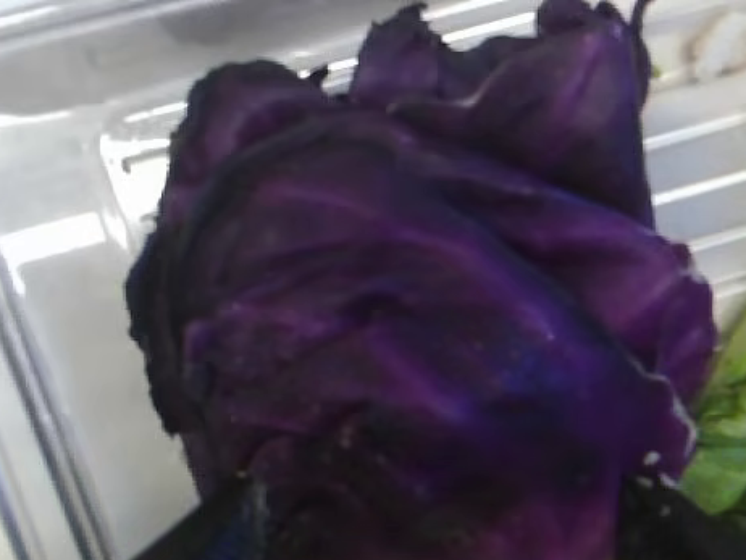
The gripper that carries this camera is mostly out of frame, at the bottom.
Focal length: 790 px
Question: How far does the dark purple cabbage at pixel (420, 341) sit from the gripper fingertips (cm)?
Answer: 3.0

